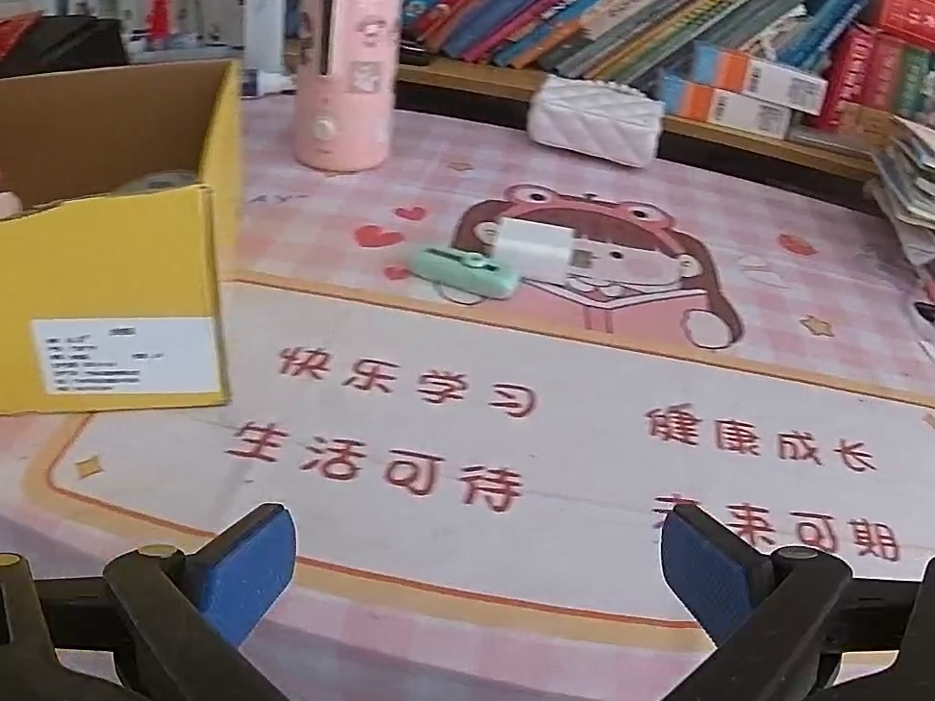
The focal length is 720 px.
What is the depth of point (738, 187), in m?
0.675
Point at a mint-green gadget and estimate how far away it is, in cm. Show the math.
Location: (467, 271)
Endpoints: (411, 256), (516, 287)
Apparent size = √((516 - 411)² + (287 - 256)²) = 109 px
Physical size ≈ 6.9 cm
Distance = focal length × physical size / apparent size = 720 × 6.9 / 109 = 45.6 cm
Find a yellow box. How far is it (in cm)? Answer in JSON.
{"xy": [11, 303], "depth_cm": 27.0}
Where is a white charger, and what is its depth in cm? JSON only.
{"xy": [535, 247], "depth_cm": 45.5}
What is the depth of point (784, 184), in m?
0.710
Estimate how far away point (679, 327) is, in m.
0.443
